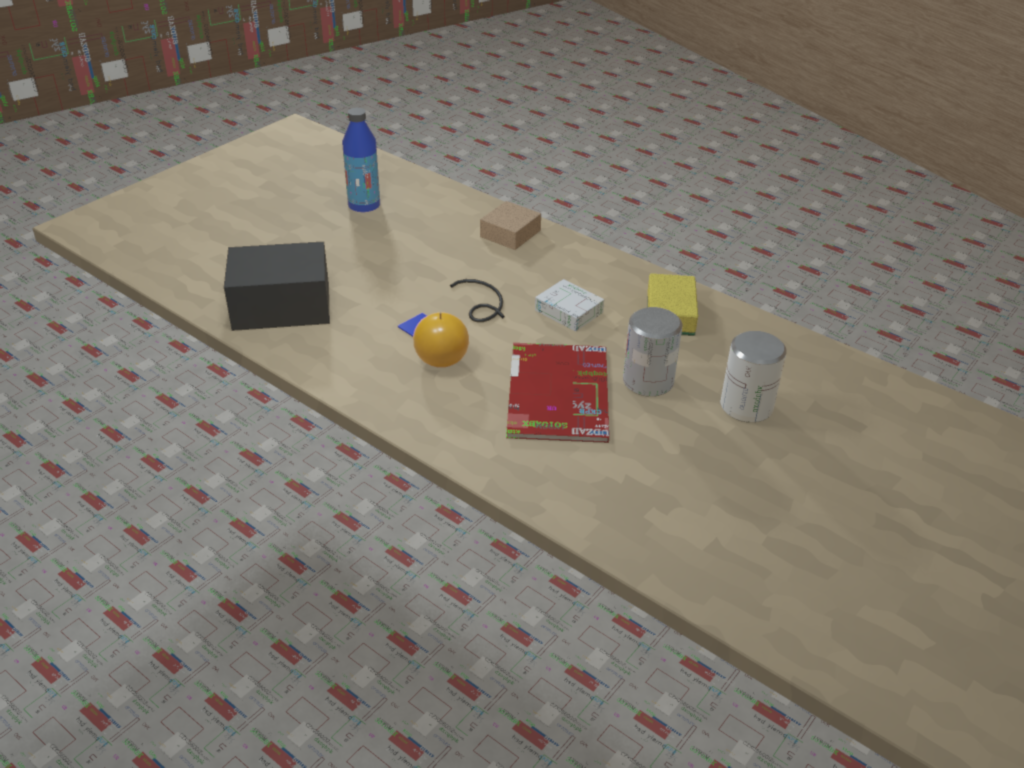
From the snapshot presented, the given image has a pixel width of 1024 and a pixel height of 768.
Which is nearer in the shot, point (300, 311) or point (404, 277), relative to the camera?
point (300, 311)

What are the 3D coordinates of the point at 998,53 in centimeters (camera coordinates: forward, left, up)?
(328.1, -150.9, 102.5)

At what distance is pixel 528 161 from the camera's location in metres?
3.65

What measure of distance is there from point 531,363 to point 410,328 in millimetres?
206

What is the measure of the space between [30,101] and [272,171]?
7.524ft

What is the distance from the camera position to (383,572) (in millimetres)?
2212

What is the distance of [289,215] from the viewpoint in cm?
188.6

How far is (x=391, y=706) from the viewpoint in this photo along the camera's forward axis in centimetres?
196.3

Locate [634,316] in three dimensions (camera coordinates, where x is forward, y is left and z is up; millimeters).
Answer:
(1474, -171, 94)

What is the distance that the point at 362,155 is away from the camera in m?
1.83

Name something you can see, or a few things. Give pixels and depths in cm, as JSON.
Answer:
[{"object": "book", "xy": [558, 393], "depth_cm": 149.8}, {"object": "box", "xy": [569, 305], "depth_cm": 163.8}]

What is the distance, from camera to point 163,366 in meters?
2.73

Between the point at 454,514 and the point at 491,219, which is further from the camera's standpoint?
the point at 454,514

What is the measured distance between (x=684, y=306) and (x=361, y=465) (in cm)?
108.5

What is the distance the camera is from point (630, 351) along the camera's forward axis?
148.1 cm

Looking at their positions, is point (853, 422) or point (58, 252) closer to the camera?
point (853, 422)

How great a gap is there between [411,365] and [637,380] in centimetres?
33.2

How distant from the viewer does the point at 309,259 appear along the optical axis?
5.336 ft
